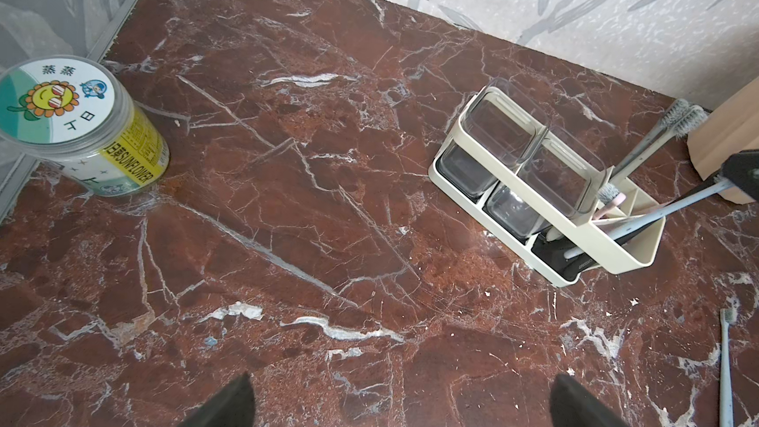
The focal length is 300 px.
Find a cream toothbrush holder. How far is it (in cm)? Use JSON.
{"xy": [619, 258], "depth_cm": 28.8}
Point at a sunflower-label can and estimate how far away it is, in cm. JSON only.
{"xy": [59, 107], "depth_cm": 22.7}
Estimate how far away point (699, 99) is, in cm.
60.3
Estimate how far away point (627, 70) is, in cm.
56.5
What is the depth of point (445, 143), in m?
0.38
